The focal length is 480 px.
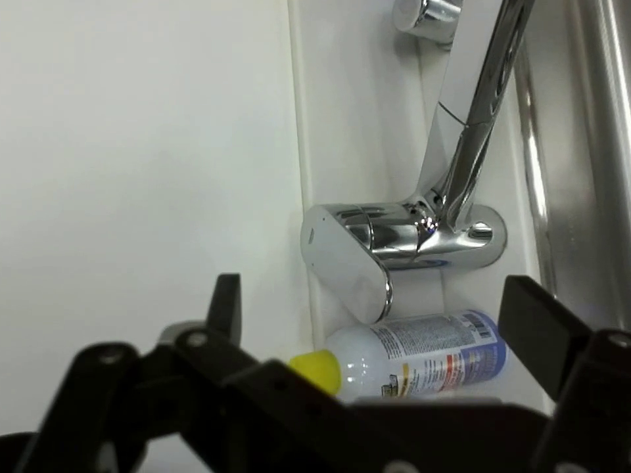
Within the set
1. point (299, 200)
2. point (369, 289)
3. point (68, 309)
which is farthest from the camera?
point (299, 200)

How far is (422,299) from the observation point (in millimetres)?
494

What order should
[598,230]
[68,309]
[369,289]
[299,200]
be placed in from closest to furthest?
[369,289] → [68,309] → [299,200] → [598,230]

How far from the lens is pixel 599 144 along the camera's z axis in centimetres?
48.8

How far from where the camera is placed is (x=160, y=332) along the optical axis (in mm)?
358

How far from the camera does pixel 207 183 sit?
392 mm

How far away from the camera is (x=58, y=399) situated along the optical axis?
91 mm

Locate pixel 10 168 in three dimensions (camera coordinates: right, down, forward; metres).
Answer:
(-0.209, -0.047, 0.315)

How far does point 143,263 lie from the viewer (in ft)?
1.171

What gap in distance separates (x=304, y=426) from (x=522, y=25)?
0.927 feet

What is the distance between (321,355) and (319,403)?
0.920ft

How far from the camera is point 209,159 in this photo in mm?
395

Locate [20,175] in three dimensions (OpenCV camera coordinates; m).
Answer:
(-0.203, -0.043, 0.318)

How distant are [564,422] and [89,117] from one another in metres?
0.357

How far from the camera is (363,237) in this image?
1.206 ft

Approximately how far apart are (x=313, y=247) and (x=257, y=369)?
27.4 centimetres

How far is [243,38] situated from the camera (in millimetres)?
424

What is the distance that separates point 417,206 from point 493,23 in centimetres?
15.6

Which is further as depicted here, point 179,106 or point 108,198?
point 179,106

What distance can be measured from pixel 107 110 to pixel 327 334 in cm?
25.5

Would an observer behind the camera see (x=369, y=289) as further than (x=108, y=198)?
No

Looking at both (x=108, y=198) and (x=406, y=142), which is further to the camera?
(x=406, y=142)

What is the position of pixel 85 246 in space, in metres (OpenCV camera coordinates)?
(-0.166, 0.007, 0.336)
